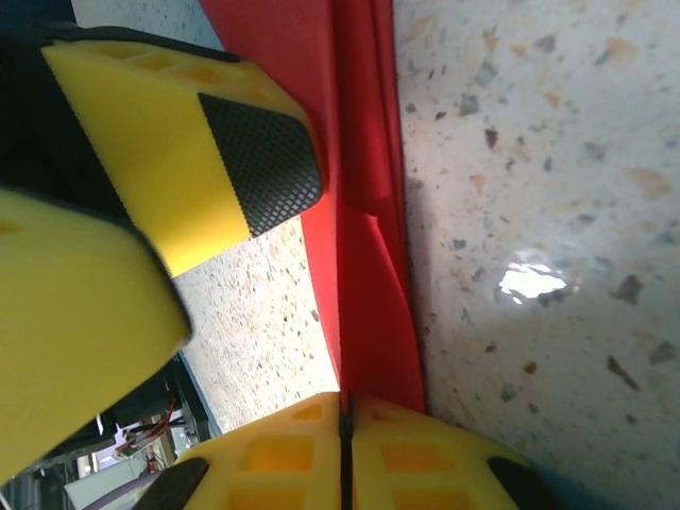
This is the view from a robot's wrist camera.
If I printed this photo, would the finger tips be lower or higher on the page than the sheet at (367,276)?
Lower.
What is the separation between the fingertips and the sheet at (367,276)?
Approximately 36 millimeters.
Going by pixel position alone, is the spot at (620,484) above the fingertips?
No.
